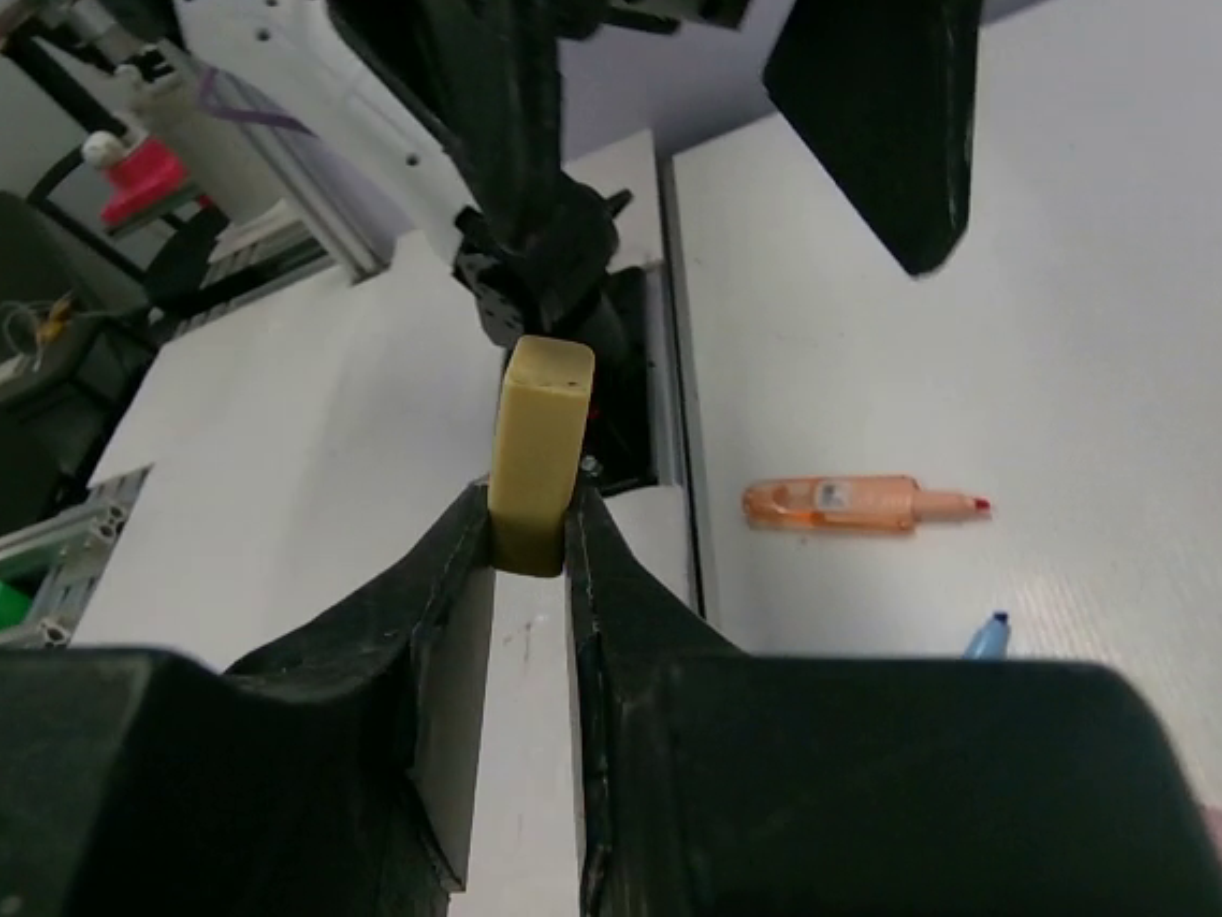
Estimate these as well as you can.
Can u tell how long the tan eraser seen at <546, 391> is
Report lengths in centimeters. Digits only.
3.7
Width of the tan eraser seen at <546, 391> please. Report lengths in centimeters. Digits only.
1.3
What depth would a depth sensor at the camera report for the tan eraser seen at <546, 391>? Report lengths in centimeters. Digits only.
12.5
